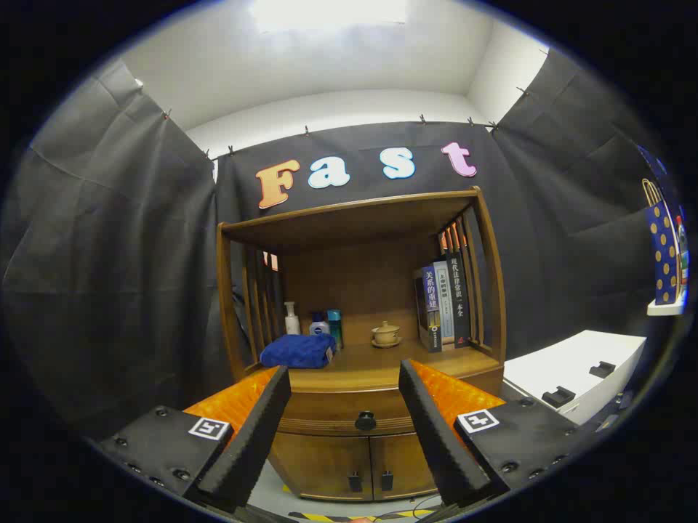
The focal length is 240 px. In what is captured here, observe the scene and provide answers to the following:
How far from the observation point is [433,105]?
165.9 cm

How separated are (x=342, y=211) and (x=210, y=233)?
1.22 m

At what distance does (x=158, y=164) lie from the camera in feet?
2.86

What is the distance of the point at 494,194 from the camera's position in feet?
4.24

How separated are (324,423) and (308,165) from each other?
1.64 metres

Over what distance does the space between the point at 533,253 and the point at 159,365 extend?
2.08 meters

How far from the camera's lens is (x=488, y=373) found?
37.2 cm

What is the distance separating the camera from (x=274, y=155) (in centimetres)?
159.0

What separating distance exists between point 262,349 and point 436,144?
172.5cm

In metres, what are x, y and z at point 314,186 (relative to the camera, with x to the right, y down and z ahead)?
(-0.221, -0.564, 1.472)

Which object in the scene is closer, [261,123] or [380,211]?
[380,211]

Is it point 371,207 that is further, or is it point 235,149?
point 235,149

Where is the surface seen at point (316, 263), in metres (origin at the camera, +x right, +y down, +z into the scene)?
(-0.116, 0.007, 0.854)

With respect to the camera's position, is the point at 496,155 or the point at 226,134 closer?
the point at 496,155

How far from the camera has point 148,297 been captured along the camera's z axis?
28.49 inches

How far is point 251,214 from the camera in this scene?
150.6 centimetres

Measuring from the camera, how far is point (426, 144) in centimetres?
143.2
